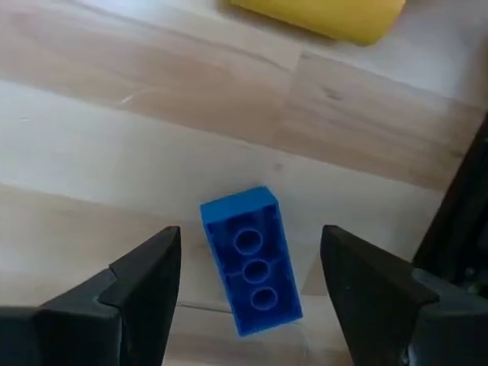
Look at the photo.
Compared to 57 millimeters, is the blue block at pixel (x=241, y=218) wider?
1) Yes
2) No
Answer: 2
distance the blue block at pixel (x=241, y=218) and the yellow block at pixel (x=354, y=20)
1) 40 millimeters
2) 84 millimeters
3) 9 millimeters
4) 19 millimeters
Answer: 2
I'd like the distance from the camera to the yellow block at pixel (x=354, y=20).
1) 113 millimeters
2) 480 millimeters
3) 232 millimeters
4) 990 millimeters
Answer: 1
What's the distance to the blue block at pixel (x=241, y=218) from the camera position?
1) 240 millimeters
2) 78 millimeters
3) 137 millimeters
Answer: 3
